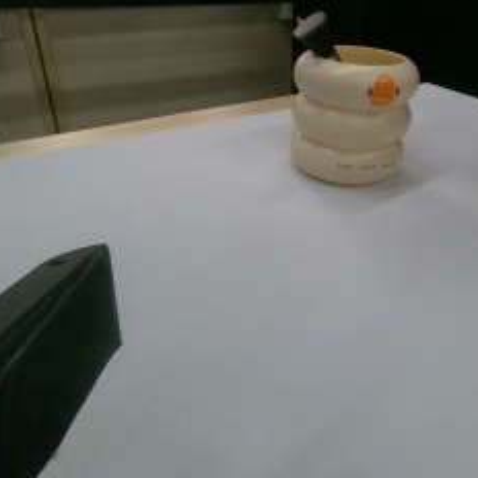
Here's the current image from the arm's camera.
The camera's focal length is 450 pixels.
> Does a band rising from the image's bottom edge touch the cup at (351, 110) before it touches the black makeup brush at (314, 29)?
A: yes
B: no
A
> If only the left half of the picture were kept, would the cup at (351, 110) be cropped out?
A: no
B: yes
B
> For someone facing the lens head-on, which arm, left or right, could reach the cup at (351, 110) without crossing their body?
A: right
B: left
B
